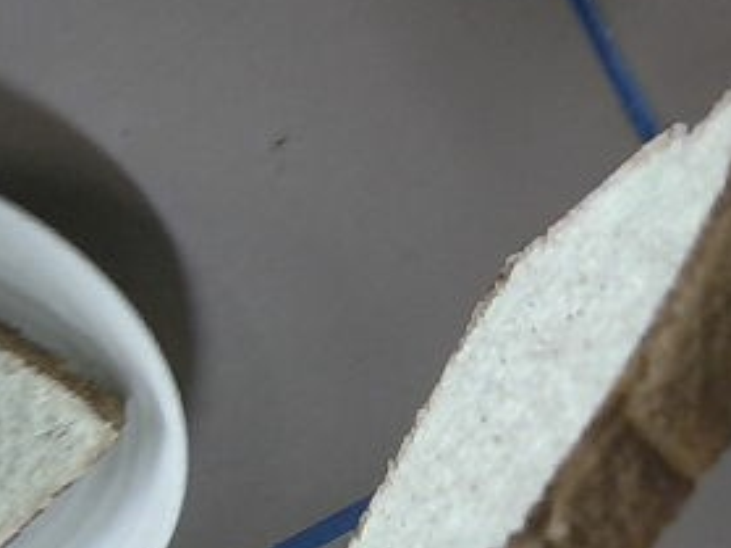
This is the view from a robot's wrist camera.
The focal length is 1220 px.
<question>Please report the distance between the lens and the spot at (x=491, y=481).
[A] 15 centimeters [B] 4 centimeters [C] 7 centimeters</question>
<answer>[A]</answer>
<question>I'd like the distance from the camera to the spot at (x=708, y=64).
[A] 10 centimeters [B] 34 centimeters [C] 64 centimeters [D] 18 centimeters</question>
<answer>[B]</answer>
<question>Find how much deeper the spot at (x=108, y=502) is than the spot at (x=690, y=137) in this image.
[A] 9 centimeters [B] 40 centimeters [C] 15 centimeters [D] 24 centimeters</question>
<answer>[D]</answer>
<question>The spot at (x=108, y=502) from the spot at (x=690, y=137), distance?
[A] 28 centimeters [B] 49 centimeters [C] 83 centimeters</question>
<answer>[A]</answer>
<question>So how far is the spot at (x=205, y=423) from the spot at (x=708, y=64)?
[A] 9 centimeters [B] 39 centimeters [C] 4 centimeters [D] 19 centimeters</question>
<answer>[D]</answer>
